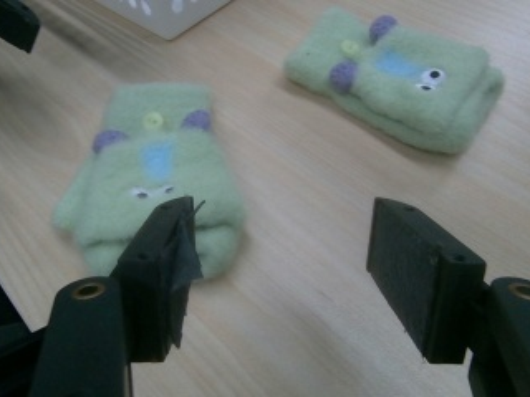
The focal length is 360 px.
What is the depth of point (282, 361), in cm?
14.2
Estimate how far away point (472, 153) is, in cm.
18.6
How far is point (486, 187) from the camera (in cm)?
17.5
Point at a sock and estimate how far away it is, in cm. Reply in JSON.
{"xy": [414, 81], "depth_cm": 18.5}
